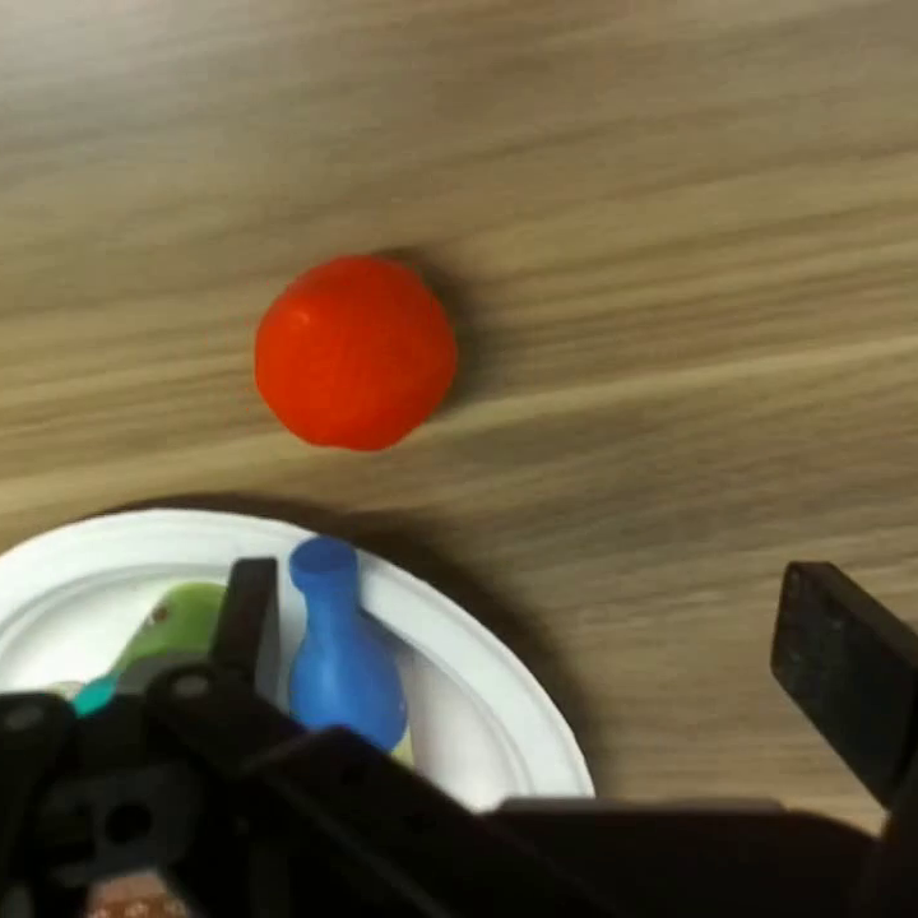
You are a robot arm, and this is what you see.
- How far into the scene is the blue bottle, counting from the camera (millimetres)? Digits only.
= 241
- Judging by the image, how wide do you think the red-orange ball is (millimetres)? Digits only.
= 43
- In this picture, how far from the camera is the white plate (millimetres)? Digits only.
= 283
